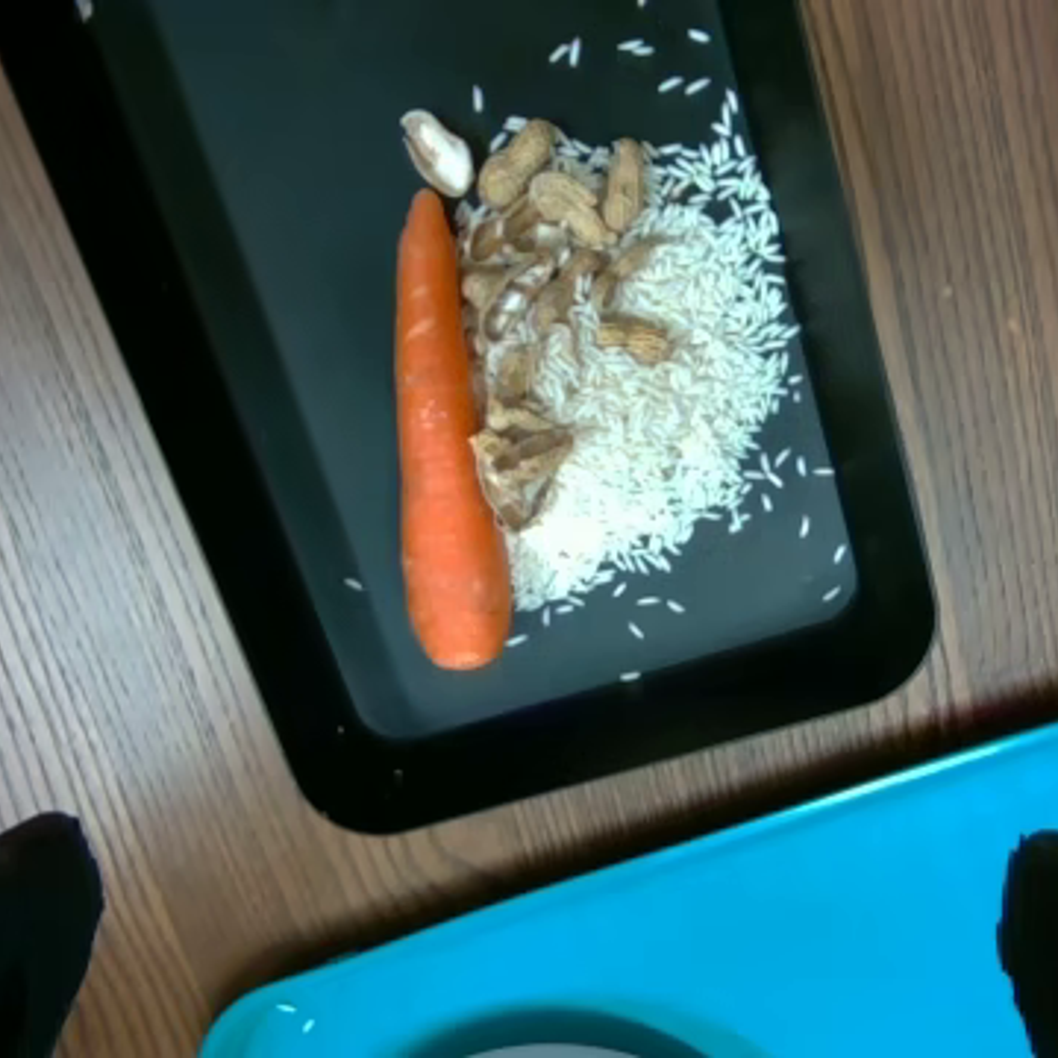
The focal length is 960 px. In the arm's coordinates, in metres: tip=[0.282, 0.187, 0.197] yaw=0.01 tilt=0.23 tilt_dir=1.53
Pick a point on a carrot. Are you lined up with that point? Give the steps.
Carrot: at (454, 556)
Going straight down, the gripper lands at: (545, 510)
Gap right in the image ≈ -0.025 m
Gap up in the image ≈ -0.013 m
Image right, in the arm's axes = (cos(yaw), sin(yaw)) = (cos(0.01), sin(0.01)) = (1.000, 0.010)
Image up, in the arm's axes = (-sin(yaw), cos(yaw)) = (-0.010, 1.000)
Move = gap right × image right + gap up × image up = -0.025 × (1.000, 0.010) + (-0.013) × (-0.010, 1.000) = (-0.025, -0.013) m
Goal = tip + move = (0.282, 0.187) + (-0.025, -0.013) = (0.257, 0.174) m
Length of the move = √((-0.025)² + (-0.013)²) = 0.028 m
Lined up (within 0.02 m)? 0.028 ≥ 0.02, so no
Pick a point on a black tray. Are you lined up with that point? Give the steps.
Black tray: at (213, 107)
Going straight down, the gripper lands at: (545, 510)
Gap right in the image ≈ -0.094 m
Gap up in the image ≈ 0.110 m
Image right, in the arm's axes = (cos(yaw), sin(yaw)) = (cos(0.01), sin(0.01)) = (1.000, 0.010)
Image up, in the arm's axes = (-sin(yaw), cos(yaw)) = (-0.010, 1.000)
Move = gap right × image right + gap up × image up = -0.094 × (1.000, 0.010) + 0.110 × (-0.010, 1.000) = (-0.095, 0.109) m
Goal = tip + move = (0.282, 0.187) + (-0.095, 0.109) = (0.187, 0.296) m
Length of the move = √((-0.095)² + 0.109²) = 0.145 m
Lined up (within 0.02 m)? 0.145 ≥ 0.02, so no
